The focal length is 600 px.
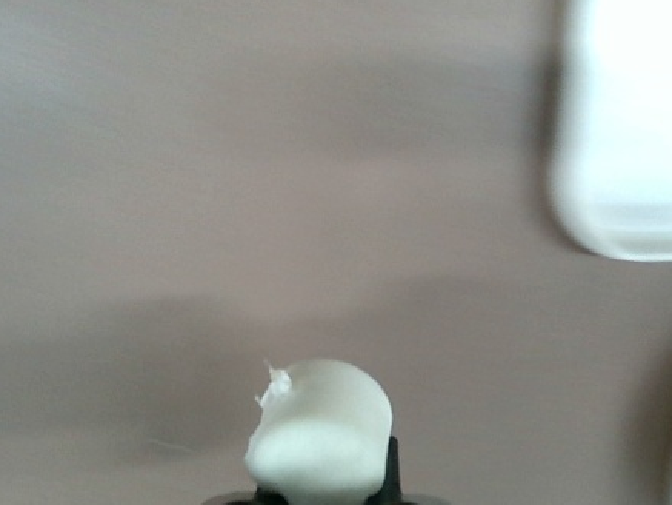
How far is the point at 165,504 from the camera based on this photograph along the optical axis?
24.0 centimetres

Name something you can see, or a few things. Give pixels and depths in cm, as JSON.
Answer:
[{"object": "bun", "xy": [322, 421], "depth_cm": 12.5}]

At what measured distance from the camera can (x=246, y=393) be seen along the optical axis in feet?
0.760

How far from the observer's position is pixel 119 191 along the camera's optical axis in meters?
0.207

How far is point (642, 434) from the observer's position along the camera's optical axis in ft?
0.861

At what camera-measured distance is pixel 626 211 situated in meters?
0.229

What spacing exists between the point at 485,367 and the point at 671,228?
94 mm

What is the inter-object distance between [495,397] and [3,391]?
0.189m

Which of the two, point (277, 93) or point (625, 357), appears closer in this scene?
point (277, 93)

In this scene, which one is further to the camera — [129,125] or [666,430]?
[666,430]

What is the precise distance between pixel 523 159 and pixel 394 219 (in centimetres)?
5.4

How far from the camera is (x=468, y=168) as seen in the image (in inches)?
8.65

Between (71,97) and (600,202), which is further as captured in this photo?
(600,202)

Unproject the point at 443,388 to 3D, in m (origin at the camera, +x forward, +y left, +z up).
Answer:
(0.242, -0.045, -0.056)

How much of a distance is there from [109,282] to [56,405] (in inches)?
2.06

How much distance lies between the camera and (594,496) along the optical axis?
26.8 cm

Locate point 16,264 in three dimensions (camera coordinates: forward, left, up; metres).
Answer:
(0.209, 0.109, -0.004)

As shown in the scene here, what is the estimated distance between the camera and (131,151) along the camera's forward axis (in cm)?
20.4
